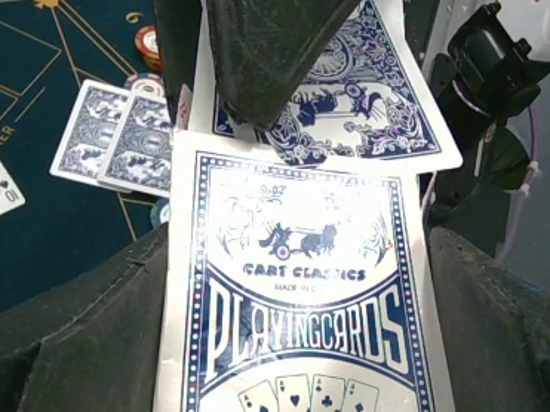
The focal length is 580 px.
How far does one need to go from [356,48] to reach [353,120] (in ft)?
0.093

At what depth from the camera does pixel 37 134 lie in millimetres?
466

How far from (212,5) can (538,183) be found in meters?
0.571

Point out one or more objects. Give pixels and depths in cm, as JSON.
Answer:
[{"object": "blue-and-white playing-card box", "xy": [297, 357], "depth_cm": 12.5}, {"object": "blue-backed card", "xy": [350, 98], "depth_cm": 16.2}]

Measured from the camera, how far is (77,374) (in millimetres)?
85

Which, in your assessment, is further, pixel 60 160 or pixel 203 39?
pixel 60 160

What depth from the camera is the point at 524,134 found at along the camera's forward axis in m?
0.644

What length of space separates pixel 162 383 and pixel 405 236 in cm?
6.7

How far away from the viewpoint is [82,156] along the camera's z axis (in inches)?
18.30

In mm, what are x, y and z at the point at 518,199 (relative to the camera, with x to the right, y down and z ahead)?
(254, -7, 591)

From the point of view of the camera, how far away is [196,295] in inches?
4.93

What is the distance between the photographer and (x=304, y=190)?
5.63 inches

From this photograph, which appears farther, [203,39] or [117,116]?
[117,116]

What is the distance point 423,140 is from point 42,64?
0.425m

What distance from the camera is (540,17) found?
1.468 feet

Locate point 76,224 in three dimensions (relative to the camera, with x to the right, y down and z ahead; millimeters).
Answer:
(-146, 13, 440)

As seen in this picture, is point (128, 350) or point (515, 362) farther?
point (128, 350)

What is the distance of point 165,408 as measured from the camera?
116mm
